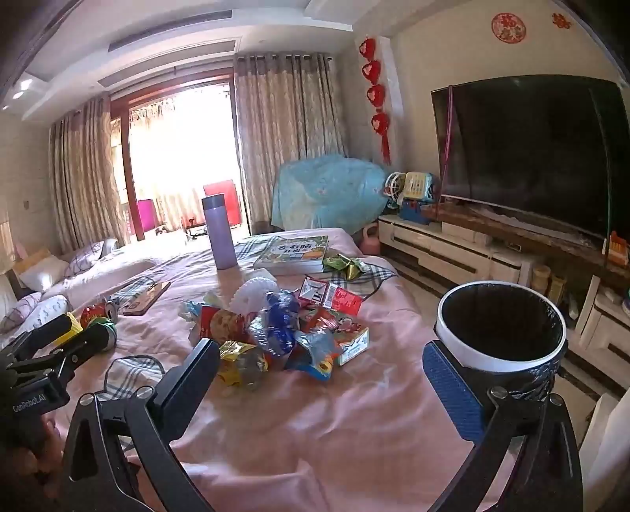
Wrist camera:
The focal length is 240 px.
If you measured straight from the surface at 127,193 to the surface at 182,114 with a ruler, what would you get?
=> 1.42 m.
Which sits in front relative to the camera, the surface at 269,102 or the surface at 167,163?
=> The surface at 269,102.
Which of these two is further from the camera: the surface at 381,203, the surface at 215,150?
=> The surface at 215,150.
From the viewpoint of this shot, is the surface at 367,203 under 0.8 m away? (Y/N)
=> N.
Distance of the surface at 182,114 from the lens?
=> 2.41 m.
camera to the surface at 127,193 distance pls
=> 1.88 m.
